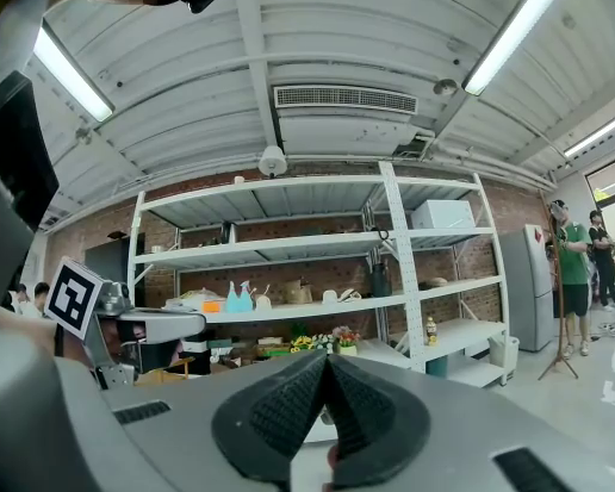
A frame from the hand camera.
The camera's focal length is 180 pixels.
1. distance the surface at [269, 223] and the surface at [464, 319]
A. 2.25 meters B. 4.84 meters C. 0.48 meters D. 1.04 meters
A
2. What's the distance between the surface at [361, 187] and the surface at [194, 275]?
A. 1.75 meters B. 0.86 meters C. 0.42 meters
A
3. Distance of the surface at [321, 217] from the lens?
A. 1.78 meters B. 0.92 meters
A
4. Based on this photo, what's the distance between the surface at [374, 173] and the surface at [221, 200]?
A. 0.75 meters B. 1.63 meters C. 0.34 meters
B
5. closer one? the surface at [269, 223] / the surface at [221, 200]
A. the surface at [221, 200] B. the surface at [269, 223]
A
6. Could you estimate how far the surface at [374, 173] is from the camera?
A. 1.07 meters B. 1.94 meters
B
